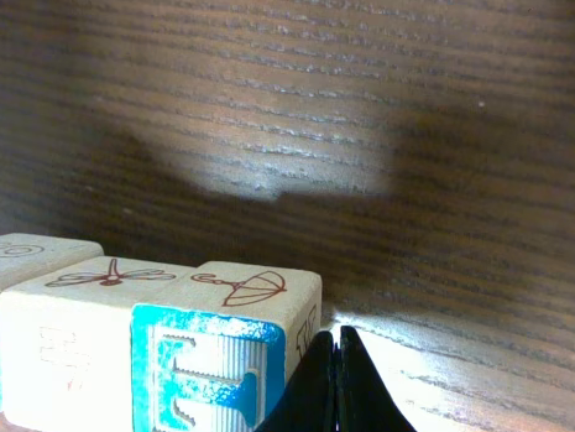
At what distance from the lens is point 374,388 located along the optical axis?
0.065m

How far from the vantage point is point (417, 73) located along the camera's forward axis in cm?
9.0

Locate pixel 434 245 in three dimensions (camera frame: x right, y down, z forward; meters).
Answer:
(0.037, 0.007, 0.097)

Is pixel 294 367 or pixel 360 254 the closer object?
pixel 294 367

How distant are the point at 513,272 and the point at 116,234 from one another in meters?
0.110

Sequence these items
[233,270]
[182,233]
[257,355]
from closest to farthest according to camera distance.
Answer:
1. [257,355]
2. [233,270]
3. [182,233]

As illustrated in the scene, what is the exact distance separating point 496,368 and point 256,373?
66mm

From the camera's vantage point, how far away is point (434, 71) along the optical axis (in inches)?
3.50

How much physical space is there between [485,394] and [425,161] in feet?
0.207

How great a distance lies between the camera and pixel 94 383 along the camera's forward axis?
82 millimetres

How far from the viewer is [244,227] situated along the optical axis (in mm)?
111

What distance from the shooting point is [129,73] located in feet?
0.367

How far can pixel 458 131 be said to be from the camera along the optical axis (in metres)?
0.090

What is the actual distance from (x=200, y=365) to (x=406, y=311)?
5.4 cm

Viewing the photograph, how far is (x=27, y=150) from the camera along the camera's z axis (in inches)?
5.00

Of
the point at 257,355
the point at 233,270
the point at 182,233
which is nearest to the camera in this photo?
the point at 257,355

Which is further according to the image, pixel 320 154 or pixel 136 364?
pixel 320 154

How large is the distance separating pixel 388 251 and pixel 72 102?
9.8 cm

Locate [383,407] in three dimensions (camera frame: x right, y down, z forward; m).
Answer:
(0.015, 0.029, 0.059)

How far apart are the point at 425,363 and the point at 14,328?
9.5 cm

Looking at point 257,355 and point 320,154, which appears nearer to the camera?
point 257,355

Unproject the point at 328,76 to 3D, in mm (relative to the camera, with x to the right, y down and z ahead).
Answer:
(10, -34, 96)

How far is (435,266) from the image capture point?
9.8cm
